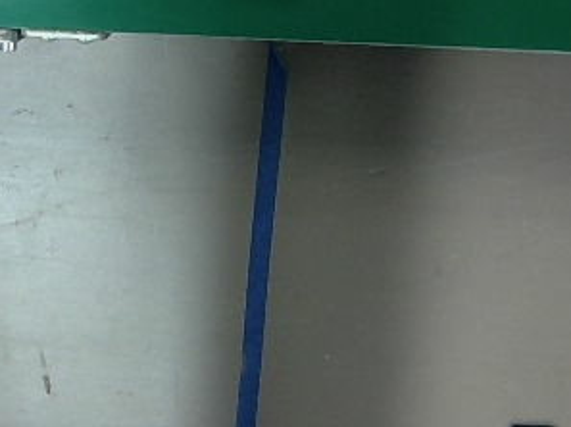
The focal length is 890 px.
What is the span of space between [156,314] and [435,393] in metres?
0.146

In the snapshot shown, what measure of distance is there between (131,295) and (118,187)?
5.5cm

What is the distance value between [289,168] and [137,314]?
4.12 inches

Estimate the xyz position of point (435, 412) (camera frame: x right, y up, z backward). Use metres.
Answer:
(0.074, -0.099, -0.475)

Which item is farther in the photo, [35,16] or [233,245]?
[233,245]

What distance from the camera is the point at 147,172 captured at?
1.383 feet

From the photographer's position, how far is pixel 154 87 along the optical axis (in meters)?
0.410

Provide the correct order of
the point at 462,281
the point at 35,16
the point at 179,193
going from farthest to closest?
the point at 462,281, the point at 179,193, the point at 35,16

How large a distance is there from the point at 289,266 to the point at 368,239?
1.58 inches

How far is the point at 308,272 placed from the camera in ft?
1.460

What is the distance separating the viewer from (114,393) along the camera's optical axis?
0.454 meters

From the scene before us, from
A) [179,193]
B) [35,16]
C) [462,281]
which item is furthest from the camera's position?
[462,281]

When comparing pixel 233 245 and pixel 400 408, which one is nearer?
pixel 233 245

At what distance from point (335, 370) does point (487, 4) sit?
203 millimetres

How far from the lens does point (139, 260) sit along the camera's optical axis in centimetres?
43.4

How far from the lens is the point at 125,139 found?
1.364ft

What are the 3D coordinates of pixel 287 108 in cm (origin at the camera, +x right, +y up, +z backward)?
(0.1, 4.9, -42.0)

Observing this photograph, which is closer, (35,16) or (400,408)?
(35,16)

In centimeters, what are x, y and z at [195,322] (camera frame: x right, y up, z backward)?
(-4.5, -5.4, -44.7)

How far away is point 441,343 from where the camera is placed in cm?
46.4

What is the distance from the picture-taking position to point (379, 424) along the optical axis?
473 millimetres

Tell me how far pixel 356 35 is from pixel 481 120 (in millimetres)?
113

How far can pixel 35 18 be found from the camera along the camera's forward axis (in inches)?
12.83
